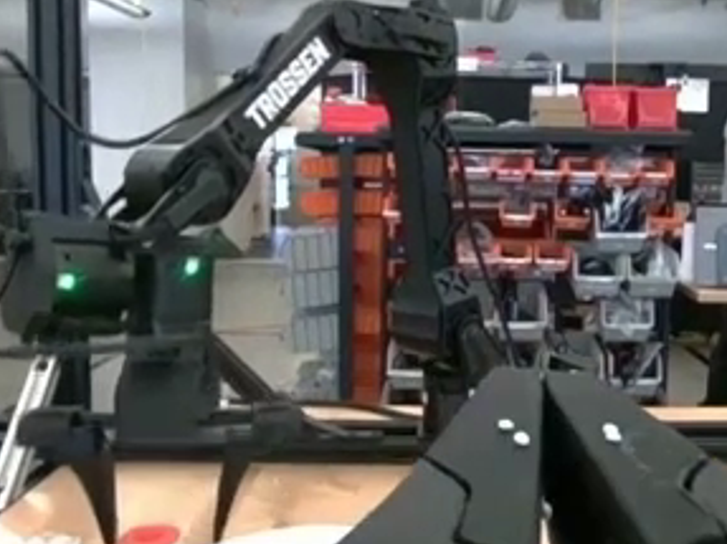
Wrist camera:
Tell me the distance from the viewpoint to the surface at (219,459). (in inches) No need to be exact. 30 in.
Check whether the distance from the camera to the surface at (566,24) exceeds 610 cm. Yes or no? No.
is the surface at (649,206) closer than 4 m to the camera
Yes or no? Yes.
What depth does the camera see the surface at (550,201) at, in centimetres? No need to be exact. 220 cm.
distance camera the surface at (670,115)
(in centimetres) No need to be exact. 223 cm.
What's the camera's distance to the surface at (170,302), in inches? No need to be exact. 22 in.
